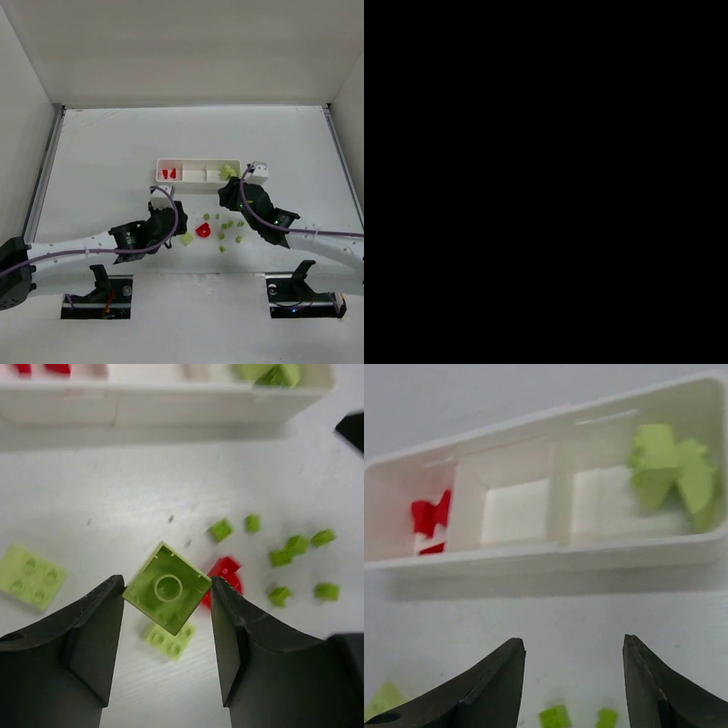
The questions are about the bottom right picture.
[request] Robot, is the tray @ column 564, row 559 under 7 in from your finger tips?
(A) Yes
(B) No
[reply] A
